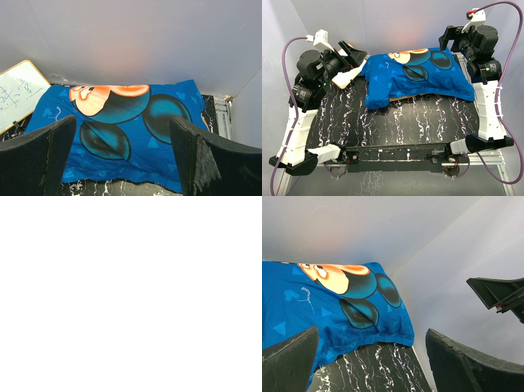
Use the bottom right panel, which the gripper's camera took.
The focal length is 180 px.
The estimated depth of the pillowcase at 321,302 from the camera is 51.1cm.
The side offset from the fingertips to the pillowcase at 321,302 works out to 14.7cm left.
